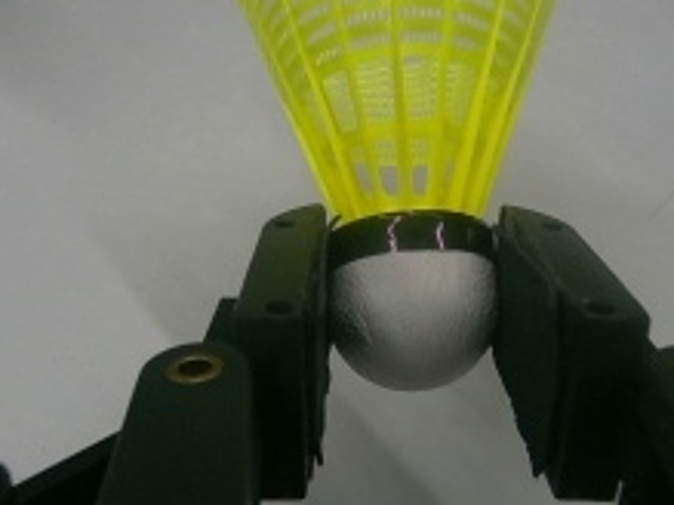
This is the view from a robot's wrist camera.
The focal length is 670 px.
farther of the point at x=29, y=438 and the shuttlecock near x=407, y=63 = The point at x=29, y=438
farther of the point at x=47, y=220 and the point at x=389, y=96 = The point at x=47, y=220
farther of the point at x=183, y=257 and the point at x=333, y=297 = The point at x=183, y=257
farther of the point at x=90, y=50 and the point at x=635, y=364 = The point at x=90, y=50
